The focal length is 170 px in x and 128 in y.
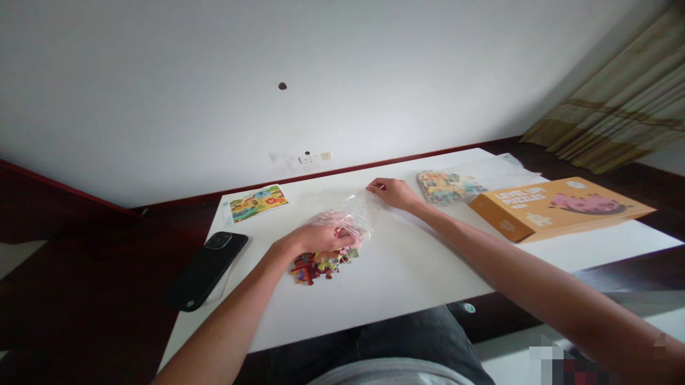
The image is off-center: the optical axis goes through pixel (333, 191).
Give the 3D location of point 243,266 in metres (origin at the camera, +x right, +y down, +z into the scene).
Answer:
(-0.185, 0.205, 0.342)

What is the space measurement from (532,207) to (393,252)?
28.9cm

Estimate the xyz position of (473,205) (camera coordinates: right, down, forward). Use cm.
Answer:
(32.5, 4.3, 38.4)

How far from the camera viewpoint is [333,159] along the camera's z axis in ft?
4.599

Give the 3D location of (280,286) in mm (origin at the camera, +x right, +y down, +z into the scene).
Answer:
(-97, 230, 305)

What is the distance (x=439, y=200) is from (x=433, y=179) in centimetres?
9.3

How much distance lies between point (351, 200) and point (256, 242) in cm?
25.5

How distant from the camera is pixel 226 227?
43.4 cm

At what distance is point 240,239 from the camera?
350 millimetres

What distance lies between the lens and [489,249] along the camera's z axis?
263 mm

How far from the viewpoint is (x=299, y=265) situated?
0.330m

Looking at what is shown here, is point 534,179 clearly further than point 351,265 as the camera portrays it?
Yes

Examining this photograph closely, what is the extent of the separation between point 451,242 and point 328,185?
32.9 cm

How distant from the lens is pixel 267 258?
275 mm

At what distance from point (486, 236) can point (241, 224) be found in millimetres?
517

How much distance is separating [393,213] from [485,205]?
7.41 inches

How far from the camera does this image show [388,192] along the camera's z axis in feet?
1.236

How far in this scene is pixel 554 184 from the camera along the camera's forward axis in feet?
1.169

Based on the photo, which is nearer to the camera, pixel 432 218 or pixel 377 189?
pixel 432 218

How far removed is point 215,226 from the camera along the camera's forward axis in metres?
0.438
